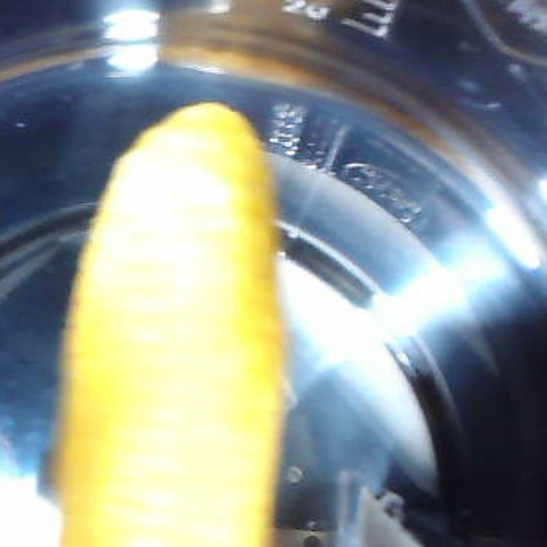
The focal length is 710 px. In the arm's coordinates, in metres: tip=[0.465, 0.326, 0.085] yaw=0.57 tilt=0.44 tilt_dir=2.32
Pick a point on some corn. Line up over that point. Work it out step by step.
Corn: pixel (171, 456)
Where the gripper would land: (180, 511)
Offset right in the picture ~ 0.001 m
Offset up in the picture ~ 0.012 m
Picture right, in the arm's axes = (cos(yaw), sin(yaw)) = (cos(0.57), sin(0.57)) = (0.842, 0.540)
Picture up, in the arm's axes = (-sin(yaw), cos(yaw)) = (-0.540, 0.842)
Move = offset right * picture right + offset up * picture up = 0.001 * (0.842, 0.540) + 0.012 * (-0.540, 0.842) = (-0.006, 0.011) m
Goal = tip + move = (0.465, 0.326) + (-0.006, 0.011) = (0.459, 0.337) m
Distance to move = sqrt((-0.006)**2 + 0.011**2) = 0.013 m
Already lined up (within 0.02 m)? 0.013 < 0.02, so yes
